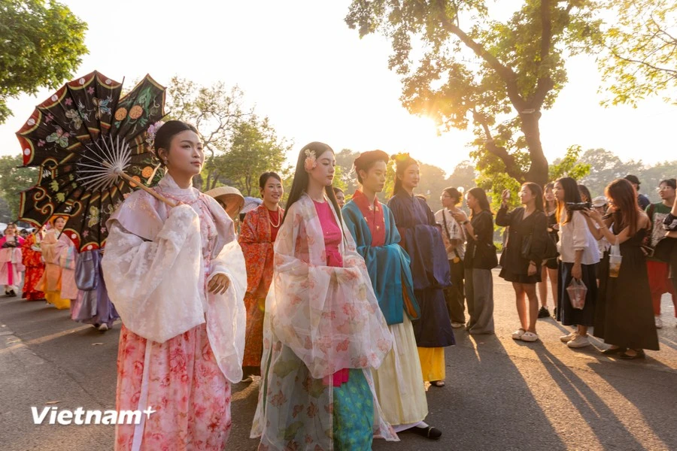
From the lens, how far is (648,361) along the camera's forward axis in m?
4.91

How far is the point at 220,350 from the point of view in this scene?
8.05 ft

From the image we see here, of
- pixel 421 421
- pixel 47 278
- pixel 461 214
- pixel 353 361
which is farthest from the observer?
pixel 47 278

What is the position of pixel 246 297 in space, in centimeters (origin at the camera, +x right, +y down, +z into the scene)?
(-91, 71, 460)

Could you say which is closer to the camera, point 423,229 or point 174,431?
point 174,431

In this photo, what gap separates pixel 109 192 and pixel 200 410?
1424 mm

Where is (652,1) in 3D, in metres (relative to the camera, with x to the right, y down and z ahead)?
(8.76, -6.27, 13.06)

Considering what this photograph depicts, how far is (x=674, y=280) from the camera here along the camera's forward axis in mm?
4879

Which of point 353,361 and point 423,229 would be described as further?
point 423,229

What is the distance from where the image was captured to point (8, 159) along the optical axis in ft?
208

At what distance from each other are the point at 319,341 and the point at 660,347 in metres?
4.82

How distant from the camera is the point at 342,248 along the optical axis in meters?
3.06

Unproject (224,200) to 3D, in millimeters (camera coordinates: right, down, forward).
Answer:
(-1131, -250, 4645)

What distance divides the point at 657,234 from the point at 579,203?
107 centimetres

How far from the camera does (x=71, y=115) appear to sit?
2564 millimetres

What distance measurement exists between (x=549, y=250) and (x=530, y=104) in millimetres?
10793

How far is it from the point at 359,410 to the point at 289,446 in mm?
510

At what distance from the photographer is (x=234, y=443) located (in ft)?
10.6

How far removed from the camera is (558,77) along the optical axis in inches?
573

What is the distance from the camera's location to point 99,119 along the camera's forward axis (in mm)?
2662

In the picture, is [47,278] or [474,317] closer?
[474,317]

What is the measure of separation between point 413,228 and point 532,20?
13102mm

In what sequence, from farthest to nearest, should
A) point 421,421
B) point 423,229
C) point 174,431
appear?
point 423,229 → point 421,421 → point 174,431
